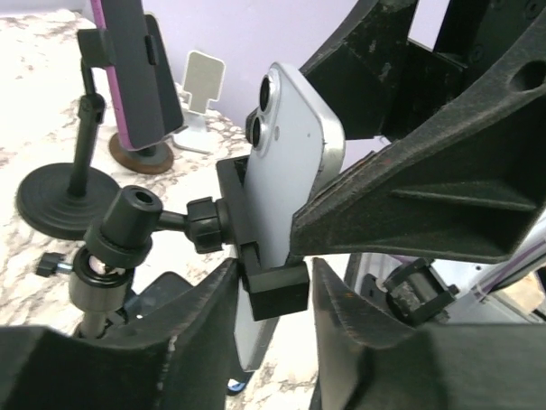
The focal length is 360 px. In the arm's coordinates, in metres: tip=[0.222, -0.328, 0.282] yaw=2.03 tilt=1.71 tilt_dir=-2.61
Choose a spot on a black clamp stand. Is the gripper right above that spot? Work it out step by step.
Black clamp stand: pixel (60, 196)
Spot straight below the gripper: (275, 266)
Error right in the image ≈ -0.162 m
Error up in the image ≈ 0.218 m
Image right, in the arm's axes = (cos(yaw), sin(yaw)) = (cos(2.03), sin(2.03)) = (-0.443, 0.896)
Image up, in the arm's axes = (-sin(yaw), cos(yaw)) = (-0.896, -0.443)
Move = error right × image right + error up × image up = -0.162 × (-0.443, 0.896) + 0.218 × (-0.896, -0.443) = (-0.124, -0.242) m
Target = tip + move = (0.222, -0.328) + (-0.124, -0.242) = (0.098, -0.570) m
Length of the move = √((-0.124)² + (-0.242)²) = 0.272 m
Lined up (within 0.02 m)? 0.272 ≥ 0.02, so no
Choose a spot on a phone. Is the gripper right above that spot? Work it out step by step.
Phone: pixel (131, 76)
Spot straight below the gripper: (275, 266)
Error right in the image ≈ -0.116 m
Error up in the image ≈ 0.200 m
Image right, in the arm's axes = (cos(yaw), sin(yaw)) = (cos(2.03), sin(2.03)) = (-0.443, 0.896)
Image up, in the arm's axes = (-sin(yaw), cos(yaw)) = (-0.896, -0.443)
Move = error right × image right + error up × image up = -0.116 × (-0.443, 0.896) + 0.200 × (-0.896, -0.443) = (-0.128, -0.193) m
Target = tip + move = (0.222, -0.328) + (-0.128, -0.193) = (0.094, -0.521) m
Length of the move = √((-0.128)² + (-0.193)²) = 0.232 m
Lined up (within 0.02 m)? 0.232 ≥ 0.02, so no
